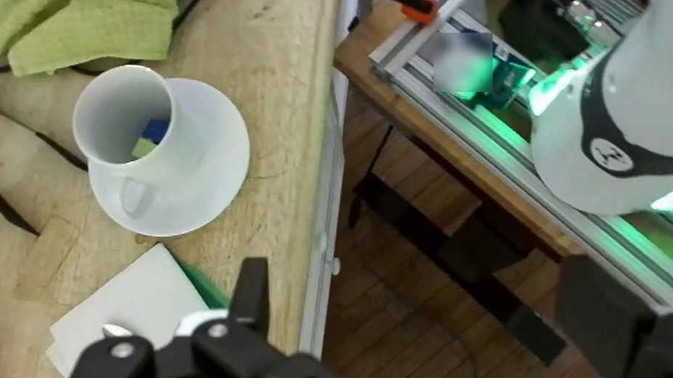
**Checking: how far is the surface at (564, 350) from my camera right now? No need to be exact.**
~1.33 m

**Give me the depth of the surface at (355, 245). No need to be exact.**
~1.45 m

**Let me check the distance from the surface at (363, 19) to the surface at (556, 43). No need to be exact.**
~0.21 m

**Let me know the depth of the surface at (516, 191). No need to be exact.**
~0.58 m

